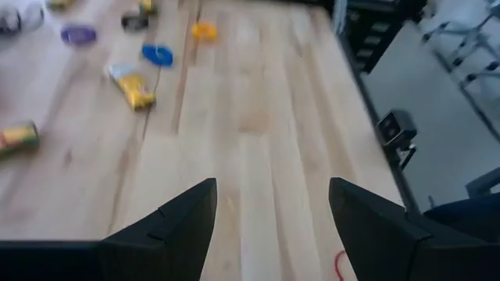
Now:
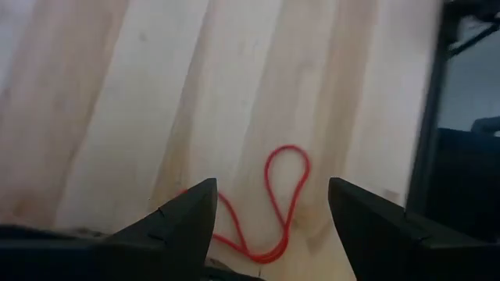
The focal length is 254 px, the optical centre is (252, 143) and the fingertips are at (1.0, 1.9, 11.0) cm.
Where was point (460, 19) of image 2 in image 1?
[395, 150]
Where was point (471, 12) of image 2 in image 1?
[398, 146]
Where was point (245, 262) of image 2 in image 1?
out of view
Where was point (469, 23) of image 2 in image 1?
[400, 152]
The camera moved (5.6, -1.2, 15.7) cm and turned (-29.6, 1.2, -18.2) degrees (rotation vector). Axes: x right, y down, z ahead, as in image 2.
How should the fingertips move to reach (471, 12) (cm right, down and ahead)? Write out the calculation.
Match in image 1: (398, 146)
Lens distortion: small
Corrected for the turn = (398, 146) rotated by (29.6, -1.2, 18.2) degrees = (416, 58)
Shift in x = 416 - 471 = -55 px
Pixels from centre = 416 - 252 = 164 px
Depth = (focal length * move right - pixels from centre * move ahead) / shift = (254 * 5.6 - 164 * 15.7) / (-55) = (1422.4 - 2574.8) / (-55) = -1152.4 / (-55) = 21.0 cm
Right of the camera ~ 18.4 cm
Down from the camera ~ -11.0 cm
Offset = (right, down, depth) - fingertips = (18.4, -11.0, 21.0) - (1.0, 1.9, 11.0) = (17.4, -12.9, 10.0) cm
Between the fingers? no
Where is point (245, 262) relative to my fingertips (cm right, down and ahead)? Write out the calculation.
Match in image 1: out of view, so can't triangulate
Estimated depth ~ 15.9 cm
Right of the camera = (x - centre x) * depth / focal length = (245 - 252) * 15.9 / 254 = -0.4 cm
Down from the camera = (y - centre y) * depth / focal length = (262 - 143) * 15.9 / 254 = 7.4 cm
Offset = (right, down, depth) - fingertips = (-0.4, 7.4, 15.9) - (1.0, 1.9, 11.0) = (-1.4, 5.5, 4.9) cm
Between the fingers? no
